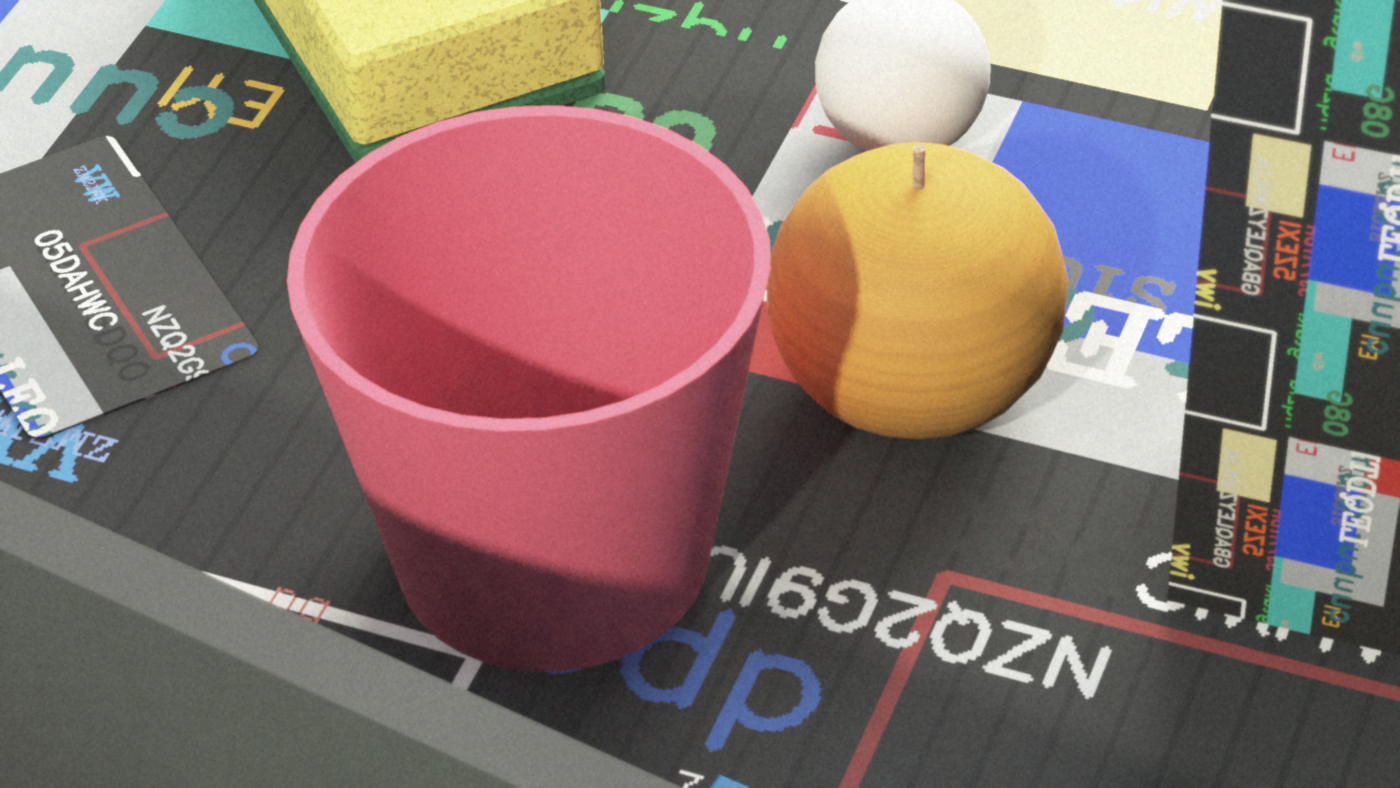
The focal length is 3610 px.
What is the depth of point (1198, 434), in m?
0.69
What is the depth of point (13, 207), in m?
0.82
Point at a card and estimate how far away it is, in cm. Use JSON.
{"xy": [100, 293], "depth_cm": 80.3}
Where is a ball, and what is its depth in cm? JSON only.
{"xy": [902, 72], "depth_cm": 80.0}
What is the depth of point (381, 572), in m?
0.74
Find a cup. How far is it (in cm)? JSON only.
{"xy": [530, 324], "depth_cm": 74.4}
